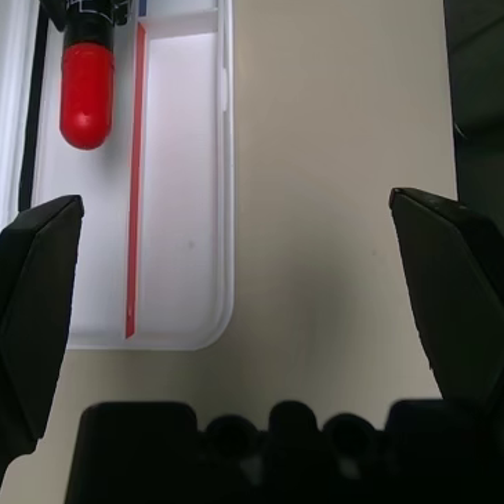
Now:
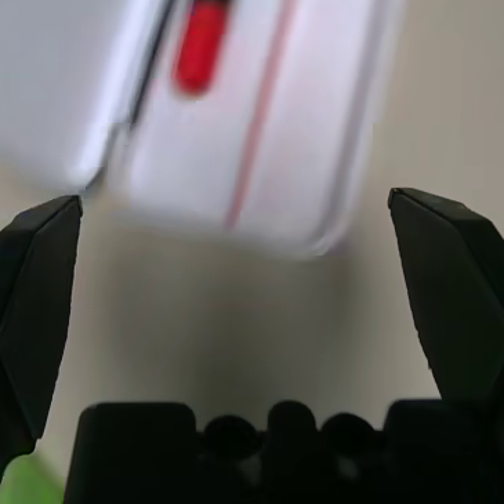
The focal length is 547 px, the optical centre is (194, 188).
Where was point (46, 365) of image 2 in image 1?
on the gripper
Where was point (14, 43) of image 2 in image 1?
out of view
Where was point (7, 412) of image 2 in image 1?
on the gripper
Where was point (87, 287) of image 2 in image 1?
hidden
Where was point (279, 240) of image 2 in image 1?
[179, 332]
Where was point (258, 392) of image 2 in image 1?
hidden
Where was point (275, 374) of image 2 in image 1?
hidden
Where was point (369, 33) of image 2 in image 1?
[213, 124]
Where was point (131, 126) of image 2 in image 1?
hidden
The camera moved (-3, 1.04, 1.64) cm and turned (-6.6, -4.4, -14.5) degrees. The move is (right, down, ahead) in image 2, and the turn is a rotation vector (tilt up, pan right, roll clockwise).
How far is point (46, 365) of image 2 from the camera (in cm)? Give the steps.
Match in image 1: it moves with the camera, so can't triangulate
Depth ≈ 9.9 cm
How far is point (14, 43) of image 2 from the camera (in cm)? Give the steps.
Match in image 1: out of view, so can't triangulate
Depth ≈ 16.3 cm
